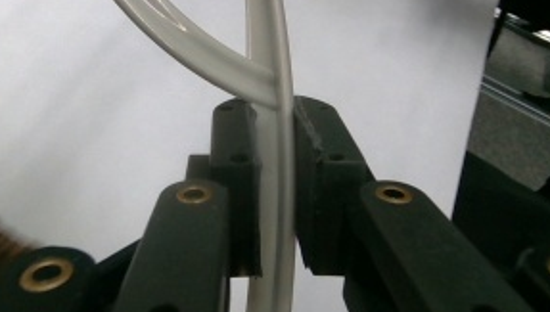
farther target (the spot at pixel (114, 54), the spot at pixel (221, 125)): the spot at pixel (114, 54)
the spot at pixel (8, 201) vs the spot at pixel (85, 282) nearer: the spot at pixel (85, 282)
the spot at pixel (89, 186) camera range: 28 centimetres
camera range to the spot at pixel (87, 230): 26 centimetres
